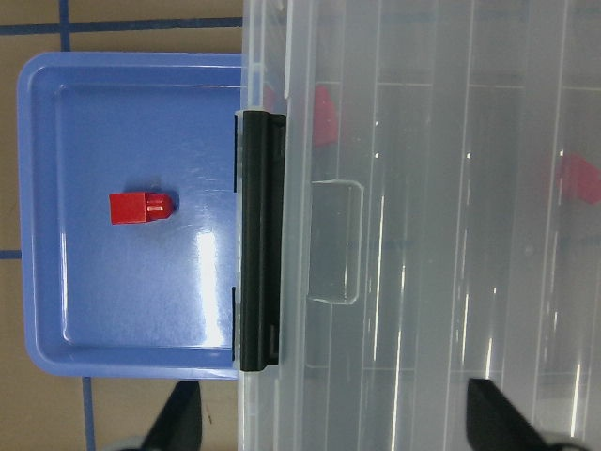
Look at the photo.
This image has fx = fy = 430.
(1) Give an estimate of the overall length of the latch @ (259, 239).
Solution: 178 mm.
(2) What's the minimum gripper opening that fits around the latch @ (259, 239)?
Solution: 28 mm.
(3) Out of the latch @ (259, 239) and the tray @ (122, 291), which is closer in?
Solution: The latch.
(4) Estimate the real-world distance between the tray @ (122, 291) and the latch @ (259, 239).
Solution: 255 mm.
